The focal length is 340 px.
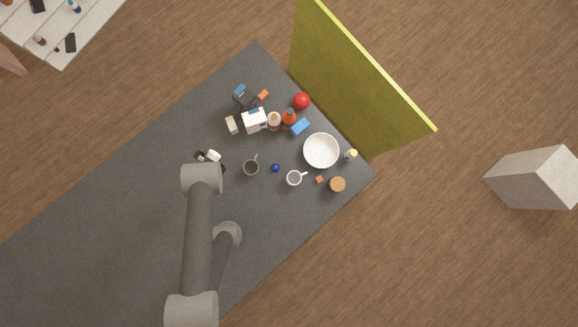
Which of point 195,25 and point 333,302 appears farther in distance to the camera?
point 195,25

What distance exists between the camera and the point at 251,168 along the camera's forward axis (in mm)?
1602

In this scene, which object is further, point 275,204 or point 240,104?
point 275,204

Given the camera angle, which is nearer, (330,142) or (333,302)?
(330,142)

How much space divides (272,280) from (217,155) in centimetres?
146.2

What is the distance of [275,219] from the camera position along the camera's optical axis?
158.8 cm

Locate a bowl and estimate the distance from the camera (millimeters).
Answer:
(321, 150), 1632 millimeters

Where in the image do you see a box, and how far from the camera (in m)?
(255, 120), 1.465 m

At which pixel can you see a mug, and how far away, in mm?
(251, 166), 1603 mm

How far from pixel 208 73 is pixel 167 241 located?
141.8 centimetres

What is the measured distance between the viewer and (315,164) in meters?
1.60

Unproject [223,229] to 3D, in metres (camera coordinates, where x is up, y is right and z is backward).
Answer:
(-0.275, -0.270, -1.423)

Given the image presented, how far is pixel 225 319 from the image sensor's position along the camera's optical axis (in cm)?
236.1

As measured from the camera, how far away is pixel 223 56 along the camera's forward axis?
256.0 cm

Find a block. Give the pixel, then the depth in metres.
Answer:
[300, 127], 1.577 metres

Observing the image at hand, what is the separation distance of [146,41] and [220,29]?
0.55m

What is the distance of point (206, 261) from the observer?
84.0cm

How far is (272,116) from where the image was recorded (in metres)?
1.49

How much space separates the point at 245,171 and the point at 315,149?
0.35 meters

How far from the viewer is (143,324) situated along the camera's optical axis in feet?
4.93

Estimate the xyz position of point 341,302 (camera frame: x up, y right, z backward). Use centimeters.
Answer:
(-98.2, 37.2, -242.1)
